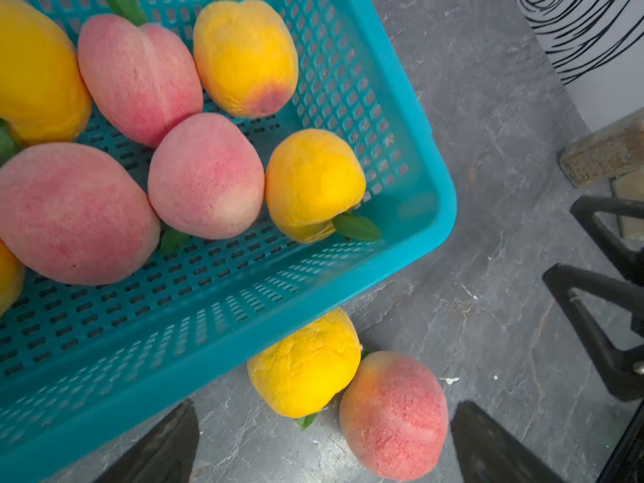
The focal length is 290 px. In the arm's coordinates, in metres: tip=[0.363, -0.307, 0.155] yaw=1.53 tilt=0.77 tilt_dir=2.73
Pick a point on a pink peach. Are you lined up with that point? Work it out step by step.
Pink peach: pixel (136, 65)
Going straight down, the gripper lands at: (279, 375)
Error right in the picture ≈ -0.092 m
Error up in the picture ≈ 0.168 m
Picture right, in the arm's axes = (cos(yaw), sin(yaw)) = (cos(1.53), sin(1.53)) = (0.041, 0.999)
Picture up, in the arm's axes = (-sin(yaw), cos(yaw)) = (-0.999, 0.041)
Move = error right × picture right + error up × picture up = -0.092 × (0.041, 0.999) + 0.168 × (-0.999, 0.041) = (-0.172, -0.085) m
Goal = tip + move = (0.363, -0.307) + (-0.172, -0.085) = (0.191, -0.392) m
Distance to move = √((-0.172)² + (-0.085)²) = 0.192 m
Lined up (within 0.02 m)? 0.192 ≥ 0.02, so no
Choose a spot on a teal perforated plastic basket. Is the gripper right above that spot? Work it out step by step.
Teal perforated plastic basket: pixel (91, 356)
Going straight down, the gripper lands at: (279, 375)
Error right in the picture ≈ -0.116 m
Error up in the picture ≈ 0.009 m
Picture right, in the arm's axes = (cos(yaw), sin(yaw)) = (cos(1.53), sin(1.53)) = (0.041, 0.999)
Picture up, in the arm's axes = (-sin(yaw), cos(yaw)) = (-0.999, 0.041)
Move = error right × picture right + error up × picture up = -0.116 × (0.041, 0.999) + 0.009 × (-0.999, 0.041) = (-0.014, -0.116) m
Goal = tip + move = (0.363, -0.307) + (-0.014, -0.116) = (0.349, -0.423) m
Distance to move = √((-0.014)² + (-0.116)²) = 0.117 m
Lined up (within 0.02 m)? 0.117 ≥ 0.02, so no
